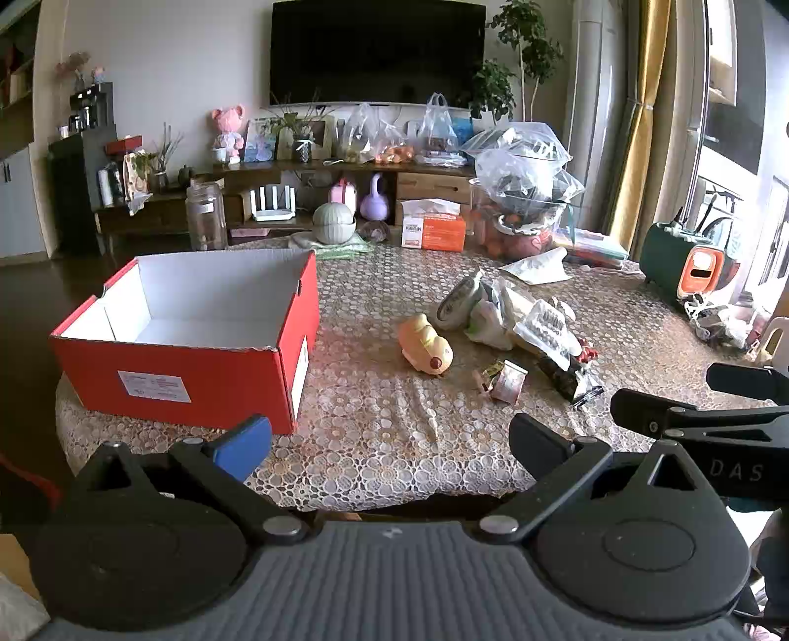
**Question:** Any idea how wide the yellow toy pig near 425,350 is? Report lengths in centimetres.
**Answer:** I'd put it at 4.7 cm.

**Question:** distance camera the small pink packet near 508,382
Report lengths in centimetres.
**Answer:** Depth: 39.2 cm.

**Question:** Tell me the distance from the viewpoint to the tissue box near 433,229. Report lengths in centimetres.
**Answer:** 74.7 cm.

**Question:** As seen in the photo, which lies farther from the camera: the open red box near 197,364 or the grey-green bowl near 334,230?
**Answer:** The grey-green bowl is further.

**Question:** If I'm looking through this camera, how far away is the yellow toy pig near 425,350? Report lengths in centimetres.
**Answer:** The yellow toy pig near 425,350 sits about 41.7 cm away.

